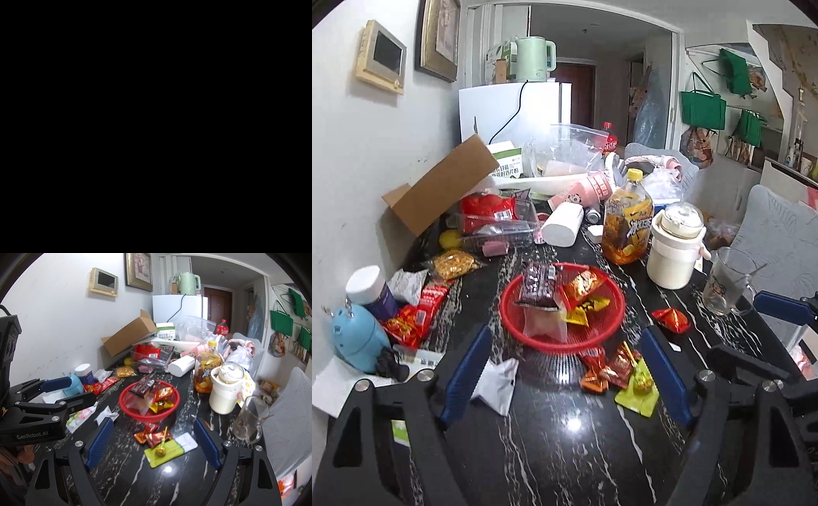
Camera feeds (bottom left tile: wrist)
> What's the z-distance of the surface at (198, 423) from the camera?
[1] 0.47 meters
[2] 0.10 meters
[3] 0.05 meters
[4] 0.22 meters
2
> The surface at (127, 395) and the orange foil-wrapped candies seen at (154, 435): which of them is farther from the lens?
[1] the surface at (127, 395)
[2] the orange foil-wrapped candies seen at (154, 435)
1
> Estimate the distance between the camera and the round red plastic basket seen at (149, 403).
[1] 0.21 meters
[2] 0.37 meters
2
